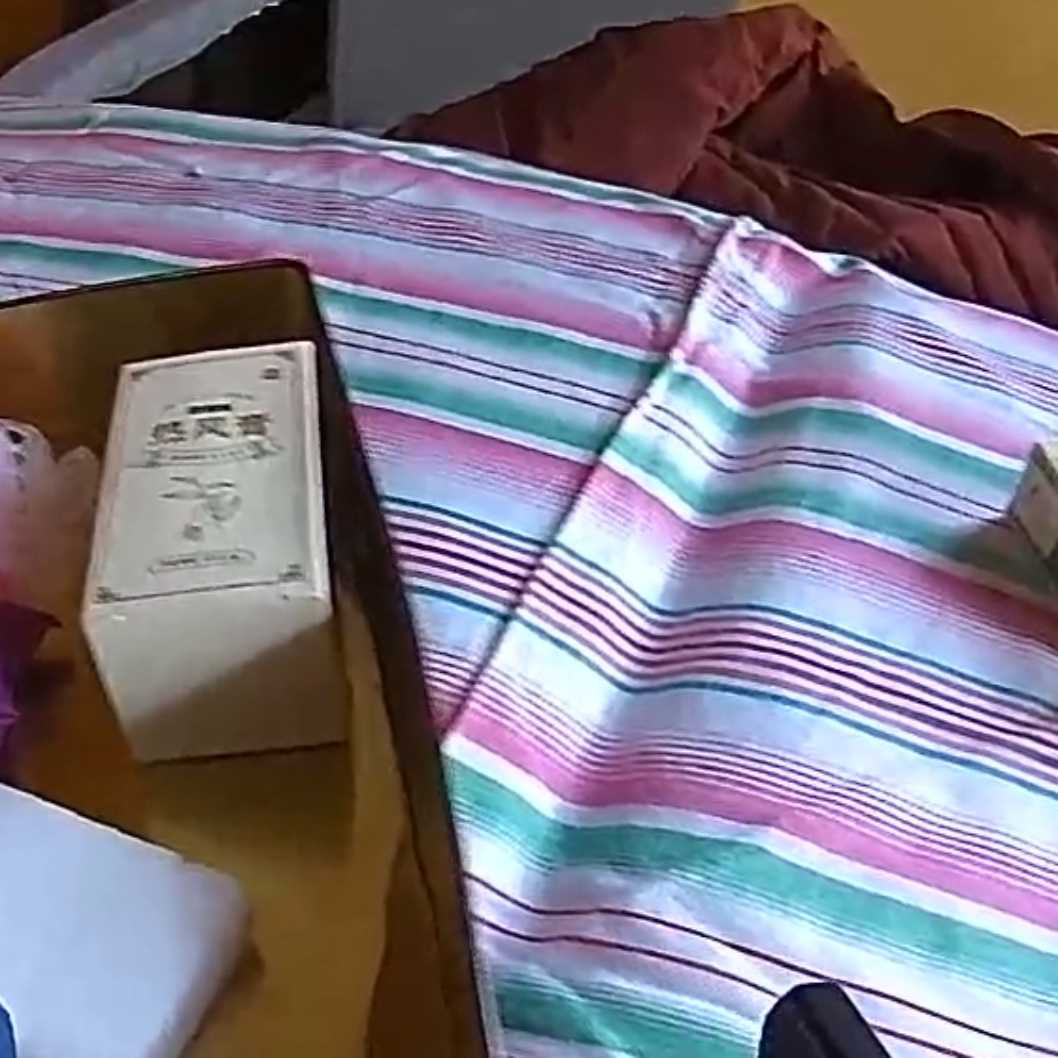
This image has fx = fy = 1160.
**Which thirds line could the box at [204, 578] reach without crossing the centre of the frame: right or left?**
left

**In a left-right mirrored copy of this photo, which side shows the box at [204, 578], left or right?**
right

